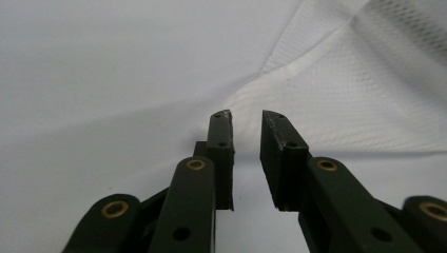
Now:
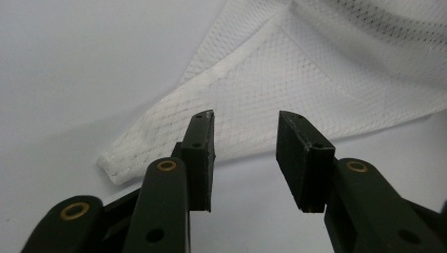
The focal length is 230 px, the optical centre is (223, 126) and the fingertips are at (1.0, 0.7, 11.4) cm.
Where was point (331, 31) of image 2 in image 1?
[388, 50]
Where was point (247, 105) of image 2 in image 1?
[309, 109]
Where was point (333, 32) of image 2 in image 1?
[390, 52]
